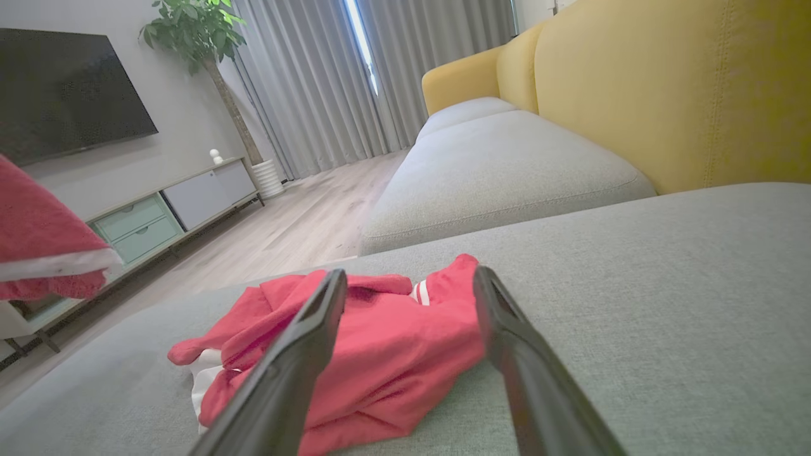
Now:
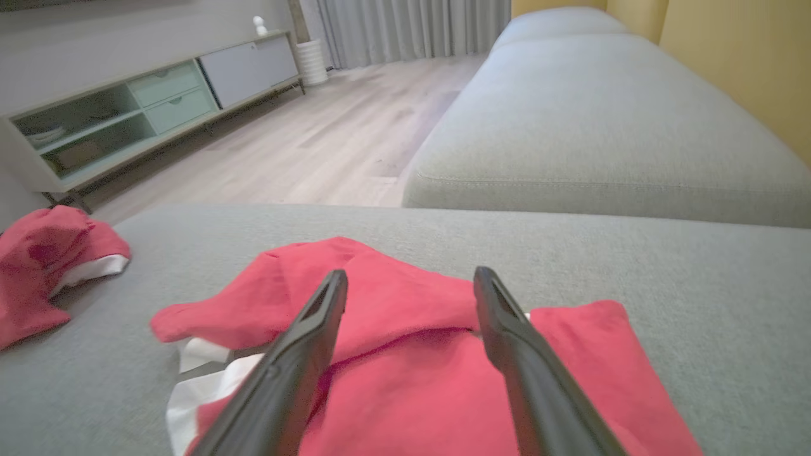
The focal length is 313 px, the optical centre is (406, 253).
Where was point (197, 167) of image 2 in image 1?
[167, 287]
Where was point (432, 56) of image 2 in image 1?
[372, 156]
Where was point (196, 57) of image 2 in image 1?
[160, 190]
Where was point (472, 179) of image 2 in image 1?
[404, 230]
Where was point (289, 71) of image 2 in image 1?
[247, 189]
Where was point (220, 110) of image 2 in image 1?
[185, 232]
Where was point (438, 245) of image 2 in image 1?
[376, 268]
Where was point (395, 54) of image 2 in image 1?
[340, 160]
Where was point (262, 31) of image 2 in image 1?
[219, 161]
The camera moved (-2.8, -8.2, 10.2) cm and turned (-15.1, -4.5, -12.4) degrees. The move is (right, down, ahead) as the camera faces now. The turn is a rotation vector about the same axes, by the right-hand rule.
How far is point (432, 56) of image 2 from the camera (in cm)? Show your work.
Same point in image 1: (372, 156)
Lens distortion: small
With the camera's turn undone = (372, 156) rotated by (15.1, 4.5, 12.4) degrees = (428, 53)
Parallax in x = 428 - 432 = -4 px, too small to triangulate
Depth ≈ 315.4 cm
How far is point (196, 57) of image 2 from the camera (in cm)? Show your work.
Same point in image 1: (160, 190)
Lens distortion: small
With the camera's turn undone = (160, 190) rotated by (15.1, 4.5, 12.4) degrees = (201, 50)
Parallax in y = 50 - 57 = -7 px, too small to triangulate
Depth ≈ 182.2 cm
